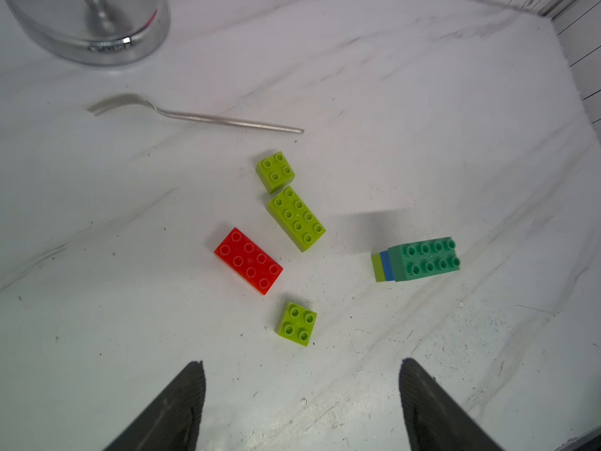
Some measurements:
| sensor-to-part-built spoon at (425, 260) distance | 25.1 cm |
| sensor-to-red brick at (248, 260) distance | 25.2 cm |
| sensor-to-spot at pixel (425, 184) distance | 37.4 cm |
| sensor-to-spot at pixel (236, 89) distance | 31.5 cm |
